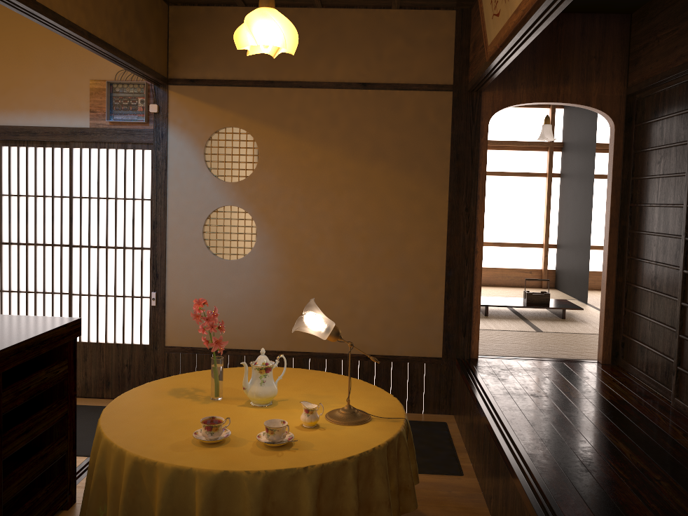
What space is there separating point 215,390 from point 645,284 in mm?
3068

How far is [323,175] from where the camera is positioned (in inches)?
184

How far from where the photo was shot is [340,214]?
4.70m

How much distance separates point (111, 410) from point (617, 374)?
342 cm

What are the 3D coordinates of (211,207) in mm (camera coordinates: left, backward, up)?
(1010, -4737, 389)

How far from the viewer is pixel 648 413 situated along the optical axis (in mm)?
3622

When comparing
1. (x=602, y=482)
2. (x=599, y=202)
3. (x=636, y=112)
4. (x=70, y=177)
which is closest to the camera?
(x=602, y=482)

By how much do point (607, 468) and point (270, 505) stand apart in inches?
63.2

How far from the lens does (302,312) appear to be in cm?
478

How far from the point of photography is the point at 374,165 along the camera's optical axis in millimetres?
4646

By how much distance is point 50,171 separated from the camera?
6762 millimetres

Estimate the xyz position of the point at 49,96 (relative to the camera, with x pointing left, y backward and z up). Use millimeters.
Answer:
(2257, -4718, 1237)

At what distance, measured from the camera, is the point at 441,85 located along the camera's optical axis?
4.56 meters

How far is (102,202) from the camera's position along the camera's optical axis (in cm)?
663

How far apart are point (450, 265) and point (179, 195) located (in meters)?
2.13

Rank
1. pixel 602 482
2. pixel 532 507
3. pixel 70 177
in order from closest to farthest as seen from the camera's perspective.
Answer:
pixel 532 507
pixel 602 482
pixel 70 177

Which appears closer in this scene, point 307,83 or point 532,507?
point 532,507

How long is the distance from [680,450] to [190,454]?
237cm

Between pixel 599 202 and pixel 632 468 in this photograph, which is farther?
pixel 599 202

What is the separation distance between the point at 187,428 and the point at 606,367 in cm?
334

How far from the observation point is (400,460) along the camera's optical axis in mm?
2544

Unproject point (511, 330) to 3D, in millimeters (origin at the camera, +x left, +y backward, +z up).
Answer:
(-1567, -5850, -678)

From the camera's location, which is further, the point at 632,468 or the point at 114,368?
the point at 114,368
